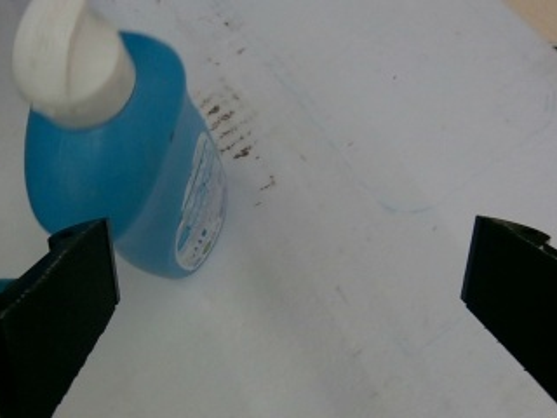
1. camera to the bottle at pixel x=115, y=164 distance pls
Approximately 128 mm
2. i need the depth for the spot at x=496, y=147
Approximately 307 mm
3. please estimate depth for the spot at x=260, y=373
Approximately 258 mm
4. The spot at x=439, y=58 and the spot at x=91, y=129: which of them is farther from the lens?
The spot at x=439, y=58
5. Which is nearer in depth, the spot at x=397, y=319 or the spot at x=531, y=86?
The spot at x=397, y=319
